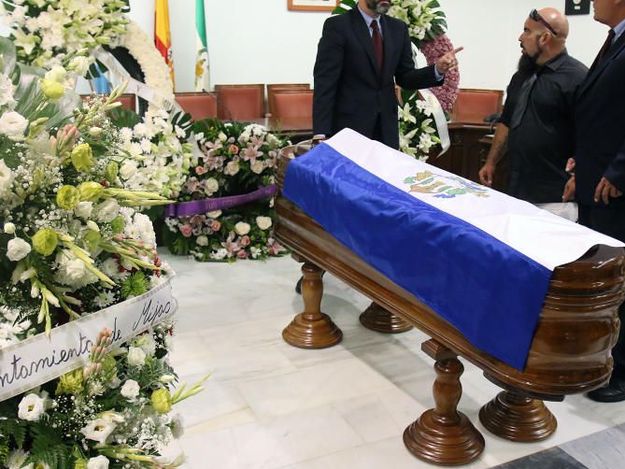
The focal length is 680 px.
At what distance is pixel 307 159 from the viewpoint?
2.74 meters

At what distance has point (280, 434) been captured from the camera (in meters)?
2.36

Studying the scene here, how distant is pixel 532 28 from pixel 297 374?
5.57 ft

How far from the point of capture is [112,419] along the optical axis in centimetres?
130

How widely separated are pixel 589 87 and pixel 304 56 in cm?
592

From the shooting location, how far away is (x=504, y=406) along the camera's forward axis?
2375mm

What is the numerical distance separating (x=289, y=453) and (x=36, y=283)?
127 cm

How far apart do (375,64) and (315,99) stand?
13.2 inches

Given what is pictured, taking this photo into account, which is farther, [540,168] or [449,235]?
[540,168]

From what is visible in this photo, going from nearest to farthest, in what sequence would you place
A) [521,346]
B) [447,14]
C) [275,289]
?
[521,346] → [275,289] → [447,14]

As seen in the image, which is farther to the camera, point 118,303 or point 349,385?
point 349,385

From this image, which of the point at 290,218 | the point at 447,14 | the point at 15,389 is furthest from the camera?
the point at 447,14

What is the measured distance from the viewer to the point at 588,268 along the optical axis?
1.66m

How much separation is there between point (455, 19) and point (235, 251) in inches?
237

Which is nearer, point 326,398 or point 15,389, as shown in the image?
point 15,389

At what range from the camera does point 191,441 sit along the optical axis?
233cm

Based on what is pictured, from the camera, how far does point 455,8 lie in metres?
8.88

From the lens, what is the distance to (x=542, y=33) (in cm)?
269

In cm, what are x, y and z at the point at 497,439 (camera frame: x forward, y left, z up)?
(233, -64, -70)

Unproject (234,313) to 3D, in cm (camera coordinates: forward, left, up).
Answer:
(341, 39, -39)

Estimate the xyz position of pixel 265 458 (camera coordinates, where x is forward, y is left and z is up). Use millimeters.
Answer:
(2231, 150, -725)

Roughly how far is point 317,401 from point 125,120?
154 cm

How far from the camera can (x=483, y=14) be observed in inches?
358
